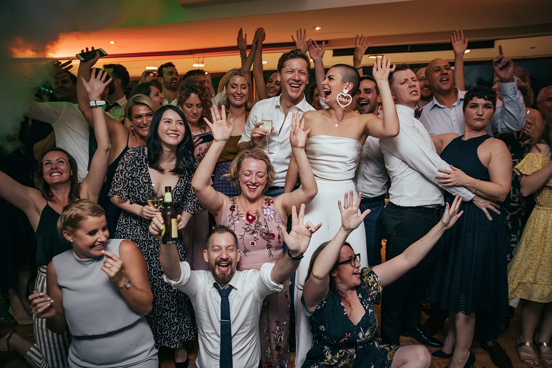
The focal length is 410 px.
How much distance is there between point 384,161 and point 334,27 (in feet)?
9.05

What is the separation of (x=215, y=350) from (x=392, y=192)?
4.97ft

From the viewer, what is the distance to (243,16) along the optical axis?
15.0 ft

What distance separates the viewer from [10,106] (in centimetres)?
260

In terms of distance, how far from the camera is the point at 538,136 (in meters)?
2.87

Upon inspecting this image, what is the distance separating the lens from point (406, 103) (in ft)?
9.09

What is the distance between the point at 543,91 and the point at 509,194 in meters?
1.33

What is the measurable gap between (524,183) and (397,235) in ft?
3.06

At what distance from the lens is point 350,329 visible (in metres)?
2.07

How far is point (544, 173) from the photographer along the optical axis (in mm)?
2613

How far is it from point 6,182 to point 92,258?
869mm

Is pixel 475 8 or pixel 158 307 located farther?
pixel 475 8

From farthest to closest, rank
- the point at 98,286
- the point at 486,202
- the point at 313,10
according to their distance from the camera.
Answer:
the point at 313,10 > the point at 486,202 > the point at 98,286

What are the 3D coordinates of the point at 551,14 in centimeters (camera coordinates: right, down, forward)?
(312, -192, 461)

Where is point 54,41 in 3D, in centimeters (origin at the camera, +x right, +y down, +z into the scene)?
(-161, -104, 296)

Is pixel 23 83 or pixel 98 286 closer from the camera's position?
pixel 98 286

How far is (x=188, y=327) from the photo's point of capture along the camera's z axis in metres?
2.60

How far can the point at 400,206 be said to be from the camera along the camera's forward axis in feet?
8.86

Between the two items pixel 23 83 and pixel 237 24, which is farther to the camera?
pixel 237 24

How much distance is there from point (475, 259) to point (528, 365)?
0.83 meters

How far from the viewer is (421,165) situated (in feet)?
8.48

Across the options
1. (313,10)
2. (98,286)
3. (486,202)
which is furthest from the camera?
(313,10)

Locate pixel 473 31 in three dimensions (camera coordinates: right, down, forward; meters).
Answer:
(2.65, -2.05, 5.46)
